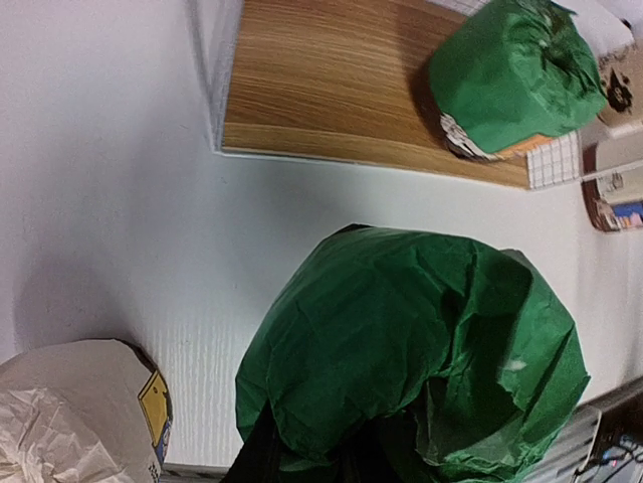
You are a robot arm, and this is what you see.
Of the spot at pixel column 214, row 96 and the spot at pixel column 536, row 107, the camera is farther from the spot at pixel column 214, row 96.
The range offset of the spot at pixel column 227, row 362 beyond the spot at pixel column 373, row 358 is 16.8 centimeters.
The depth of the spot at pixel column 93, row 264 is 22.3 centimeters.
The spot at pixel column 167, row 120 is at a depth of 23.9 centimeters.
